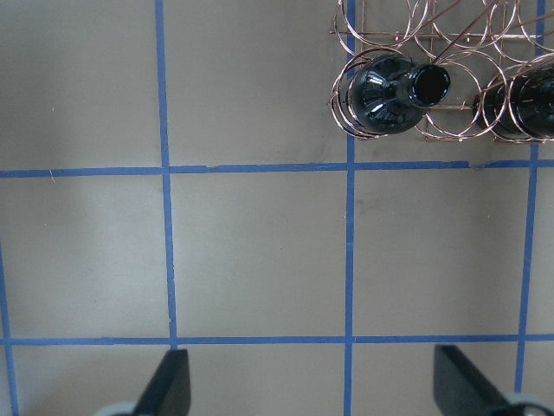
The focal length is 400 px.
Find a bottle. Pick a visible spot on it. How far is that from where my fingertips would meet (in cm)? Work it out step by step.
Where the fingertips would meet: pixel (308, 353), depth ≈ 16.0 cm
Bottle: pixel (393, 90), depth ≈ 32.9 cm
Forward = object depth − fingertip depth = 32.9 − 16.0 = 16.9 cm
Right of the fingertips ≈ 8.2 cm
Down from the fingertips ≈ -15.3 cm
Straight-line distance = √(forward² + right² + down²) = √(16.9² + 8.2² + (-15.3)²) = 24.2 cm
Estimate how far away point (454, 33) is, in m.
0.507
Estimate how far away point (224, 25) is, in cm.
51.2
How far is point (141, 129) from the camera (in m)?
0.531
